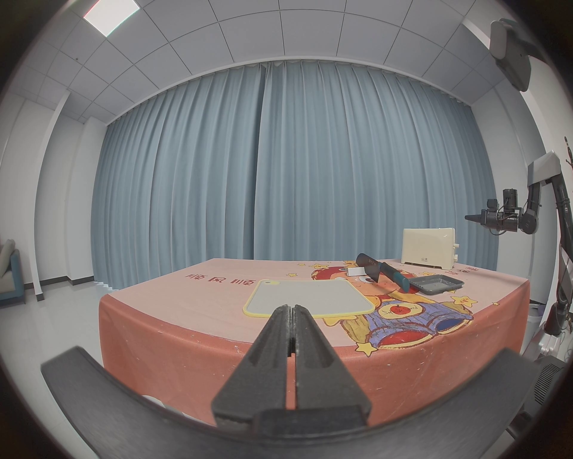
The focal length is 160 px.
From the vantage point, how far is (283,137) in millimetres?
1213

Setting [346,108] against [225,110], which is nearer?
[346,108]

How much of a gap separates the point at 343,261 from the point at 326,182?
73.3 centimetres

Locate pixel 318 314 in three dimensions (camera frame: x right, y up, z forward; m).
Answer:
(0.058, -0.153, 0.250)

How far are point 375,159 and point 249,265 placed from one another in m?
1.291

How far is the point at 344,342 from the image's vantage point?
174mm

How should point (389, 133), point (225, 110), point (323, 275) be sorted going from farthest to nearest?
point (225, 110) → point (389, 133) → point (323, 275)

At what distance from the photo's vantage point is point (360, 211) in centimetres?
117.9

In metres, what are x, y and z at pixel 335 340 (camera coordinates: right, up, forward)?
(0.069, -0.156, 0.179)

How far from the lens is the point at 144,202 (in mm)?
1329

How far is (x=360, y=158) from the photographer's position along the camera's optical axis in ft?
3.896

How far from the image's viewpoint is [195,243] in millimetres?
1298

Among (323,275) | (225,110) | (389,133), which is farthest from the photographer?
(225,110)

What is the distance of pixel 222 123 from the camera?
128.6cm

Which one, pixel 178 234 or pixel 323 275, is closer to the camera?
pixel 323 275

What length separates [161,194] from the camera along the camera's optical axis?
131.6 centimetres

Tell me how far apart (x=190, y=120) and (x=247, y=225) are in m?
1.368

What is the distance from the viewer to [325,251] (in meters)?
1.194

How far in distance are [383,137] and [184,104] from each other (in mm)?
2223

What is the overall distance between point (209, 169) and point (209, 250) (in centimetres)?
73.2

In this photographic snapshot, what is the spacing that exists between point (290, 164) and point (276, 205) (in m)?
0.364

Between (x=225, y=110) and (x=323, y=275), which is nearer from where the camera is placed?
(x=323, y=275)

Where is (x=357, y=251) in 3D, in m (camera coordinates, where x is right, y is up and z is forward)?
(0.568, -0.188, 1.164)
